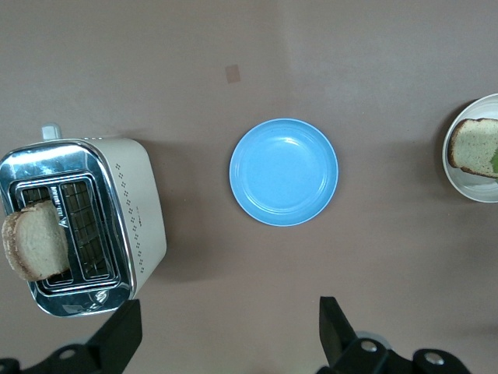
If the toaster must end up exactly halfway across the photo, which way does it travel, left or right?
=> Right.
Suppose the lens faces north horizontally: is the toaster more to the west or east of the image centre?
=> West.
